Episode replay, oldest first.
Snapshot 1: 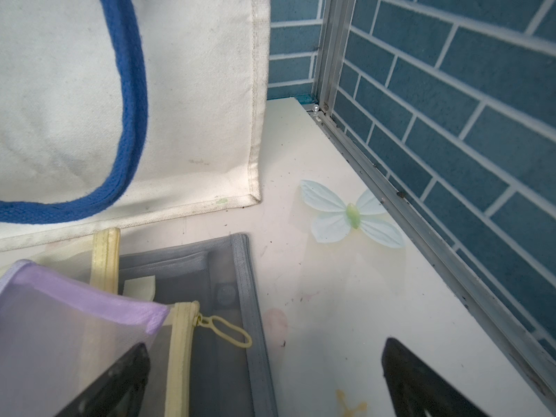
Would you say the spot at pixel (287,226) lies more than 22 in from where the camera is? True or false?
false
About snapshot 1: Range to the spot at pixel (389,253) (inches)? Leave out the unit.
9.1
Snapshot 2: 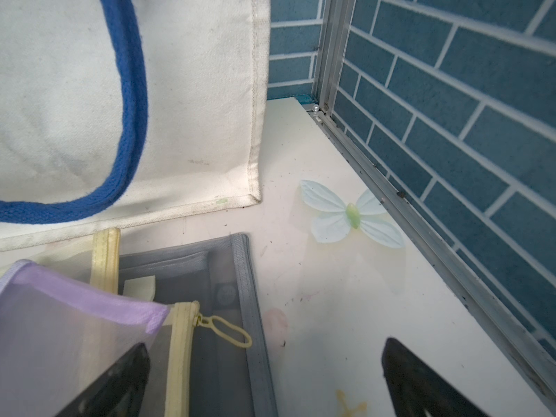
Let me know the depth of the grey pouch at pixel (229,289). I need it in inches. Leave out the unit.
7.3
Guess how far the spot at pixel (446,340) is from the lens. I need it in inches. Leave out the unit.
7.3
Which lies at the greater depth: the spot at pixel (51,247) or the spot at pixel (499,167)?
spot at pixel (499,167)
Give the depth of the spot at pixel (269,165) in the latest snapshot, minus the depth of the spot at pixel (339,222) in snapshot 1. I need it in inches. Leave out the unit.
1.9
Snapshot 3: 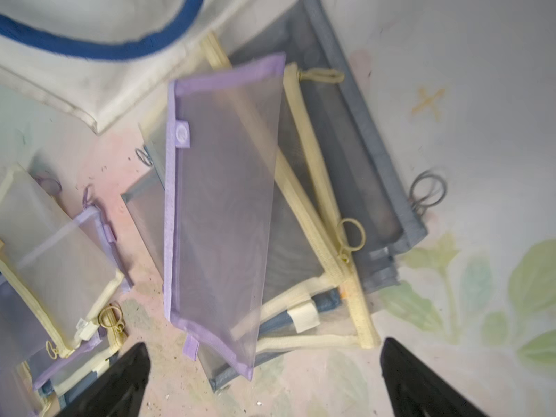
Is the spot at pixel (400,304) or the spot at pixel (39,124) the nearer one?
spot at pixel (400,304)
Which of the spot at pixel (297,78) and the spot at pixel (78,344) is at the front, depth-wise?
spot at pixel (297,78)
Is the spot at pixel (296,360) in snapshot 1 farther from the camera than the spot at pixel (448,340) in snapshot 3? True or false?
false
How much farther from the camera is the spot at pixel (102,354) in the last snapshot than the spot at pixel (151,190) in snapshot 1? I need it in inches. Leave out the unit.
3.0
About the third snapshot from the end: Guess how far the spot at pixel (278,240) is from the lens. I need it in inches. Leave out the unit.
8.8
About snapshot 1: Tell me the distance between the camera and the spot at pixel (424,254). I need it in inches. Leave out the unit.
9.5
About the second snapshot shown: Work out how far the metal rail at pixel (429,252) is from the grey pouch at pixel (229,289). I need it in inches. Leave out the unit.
7.8
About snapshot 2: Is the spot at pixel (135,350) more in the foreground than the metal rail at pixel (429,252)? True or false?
true
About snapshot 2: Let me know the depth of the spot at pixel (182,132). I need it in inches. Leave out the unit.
6.9
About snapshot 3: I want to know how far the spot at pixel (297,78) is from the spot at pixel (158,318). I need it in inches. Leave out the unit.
11.0
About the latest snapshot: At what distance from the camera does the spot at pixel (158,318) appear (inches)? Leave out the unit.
10.4
